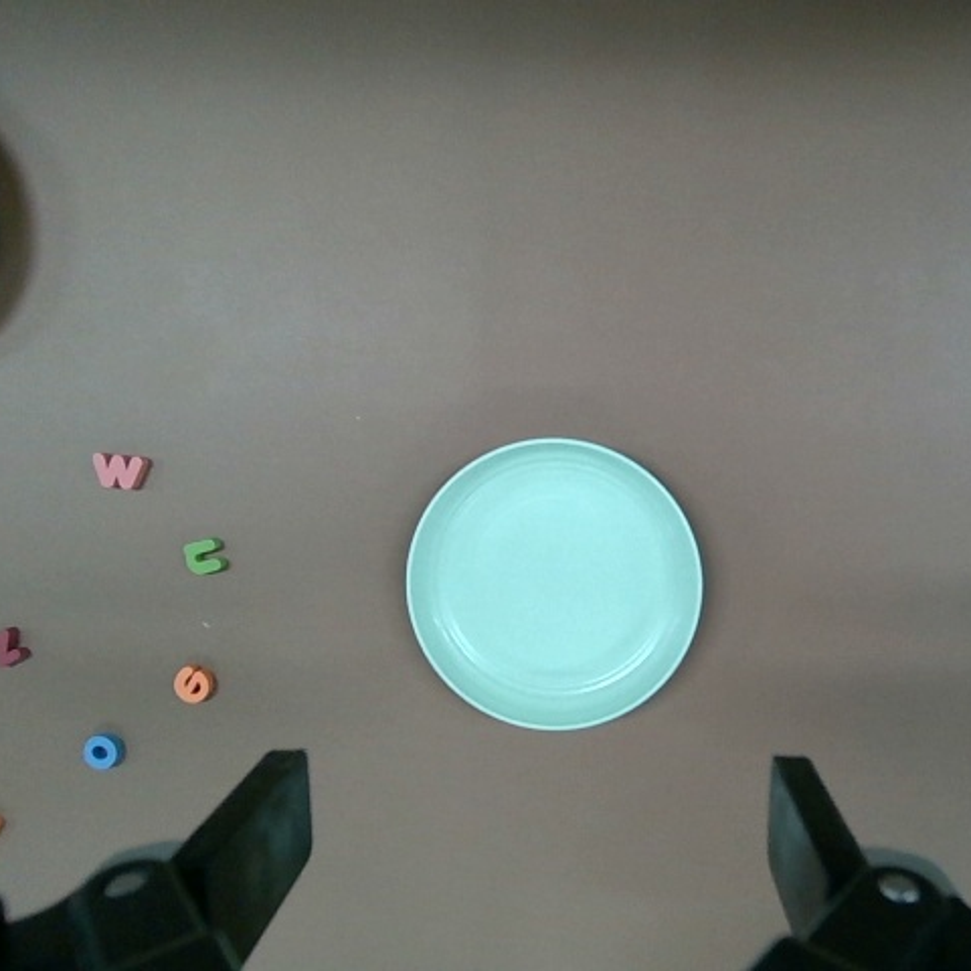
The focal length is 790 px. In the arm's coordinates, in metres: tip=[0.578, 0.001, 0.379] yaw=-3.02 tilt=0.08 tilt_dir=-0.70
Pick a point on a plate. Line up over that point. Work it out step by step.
Plate: pixel (555, 561)
Going straight down, the gripper lands at: (605, 542)
Gap right in the picture ~ -0.036 m
Gap up in the picture ~ -0.013 m
Picture right, in the arm's axes = (cos(yaw), sin(yaw)) = (cos(-3.02), sin(-3.02)) = (-0.993, -0.121)
Picture up, in the arm's axes = (-sin(yaw), cos(yaw)) = (0.121, -0.993)
Move = gap right * picture right + gap up * picture up = -0.036 * (-0.993, -0.121) + (-0.013) * (0.121, -0.993) = (0.034, 0.017) m
New position = tip + move = (0.578, 0.001) + (0.034, 0.017) = (0.612, 0.018) m
Length of the move = sqrt(0.034**2 + 0.017**2) = 0.038 m
Lined up to begin with (within 0.02 m)? 0.038 >= 0.02, so no
